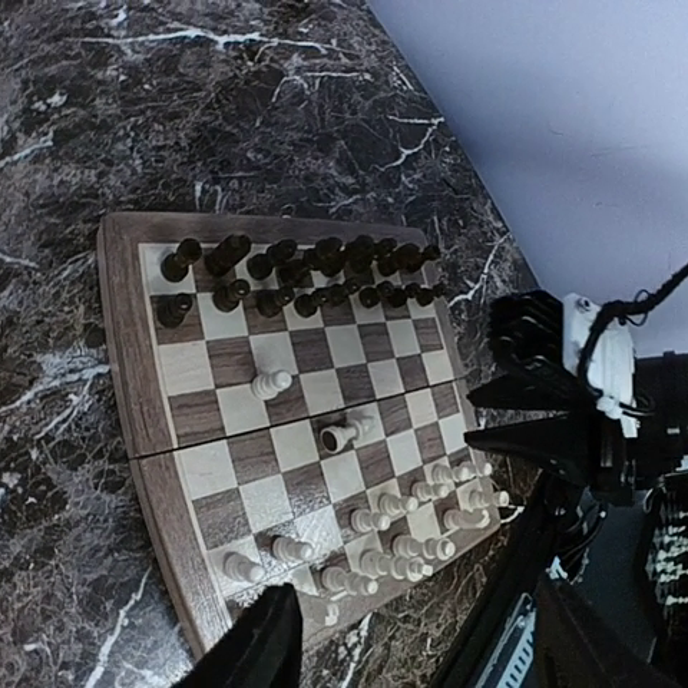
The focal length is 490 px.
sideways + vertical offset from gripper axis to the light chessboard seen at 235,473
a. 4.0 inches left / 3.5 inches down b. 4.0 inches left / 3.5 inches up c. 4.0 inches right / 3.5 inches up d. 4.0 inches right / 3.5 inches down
a
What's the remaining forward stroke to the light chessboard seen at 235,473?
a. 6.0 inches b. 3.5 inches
a
